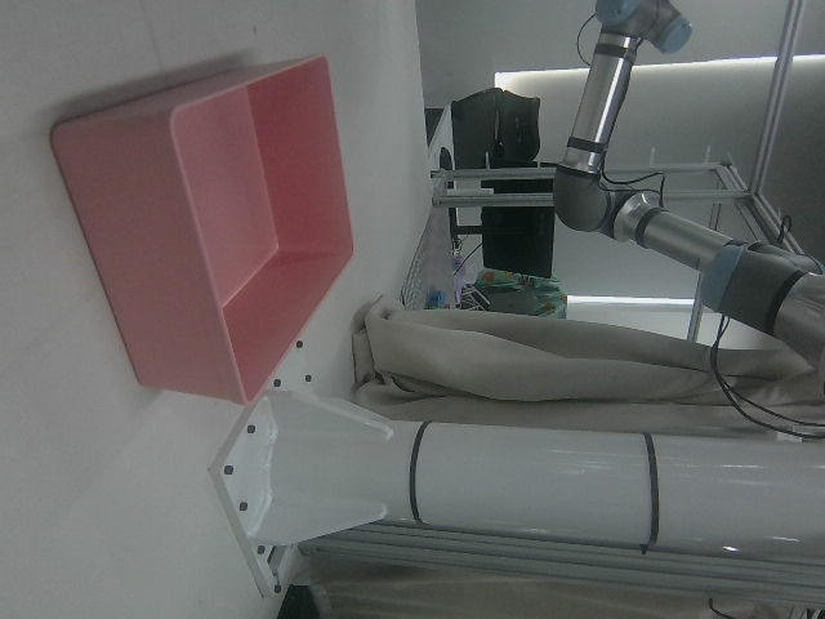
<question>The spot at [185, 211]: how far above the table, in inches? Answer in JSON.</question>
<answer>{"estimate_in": 3.7}</answer>
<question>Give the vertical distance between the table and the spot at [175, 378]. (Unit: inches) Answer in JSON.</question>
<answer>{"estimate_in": 1.6}</answer>
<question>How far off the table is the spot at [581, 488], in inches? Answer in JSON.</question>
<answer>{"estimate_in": 15.0}</answer>
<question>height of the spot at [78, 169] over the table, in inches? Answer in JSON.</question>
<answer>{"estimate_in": 0.7}</answer>
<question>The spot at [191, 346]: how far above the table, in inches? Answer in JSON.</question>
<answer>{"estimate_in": 2.6}</answer>
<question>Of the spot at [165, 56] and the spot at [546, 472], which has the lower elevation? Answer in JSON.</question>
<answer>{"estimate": "spot at [165, 56]"}</answer>
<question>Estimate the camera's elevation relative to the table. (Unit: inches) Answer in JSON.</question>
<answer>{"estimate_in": 13.1}</answer>
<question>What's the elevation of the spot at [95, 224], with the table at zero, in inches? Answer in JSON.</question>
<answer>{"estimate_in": 0.6}</answer>
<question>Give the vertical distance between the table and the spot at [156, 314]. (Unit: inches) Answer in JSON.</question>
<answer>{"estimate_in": 1.7}</answer>
